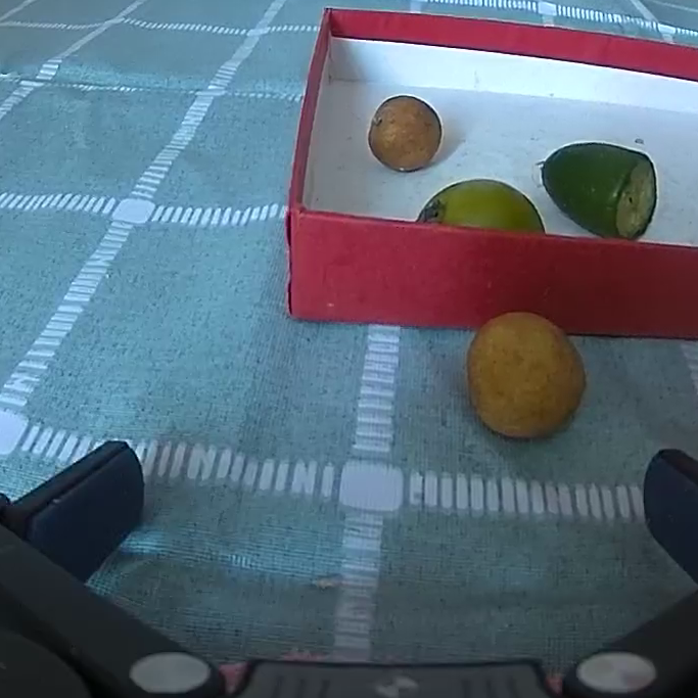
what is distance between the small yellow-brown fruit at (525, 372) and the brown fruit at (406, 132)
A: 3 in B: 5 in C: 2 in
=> B
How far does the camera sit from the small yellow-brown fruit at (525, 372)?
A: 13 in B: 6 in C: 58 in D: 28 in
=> B
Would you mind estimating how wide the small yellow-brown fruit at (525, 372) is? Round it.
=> 1 in
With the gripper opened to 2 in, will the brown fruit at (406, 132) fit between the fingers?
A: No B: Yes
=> B
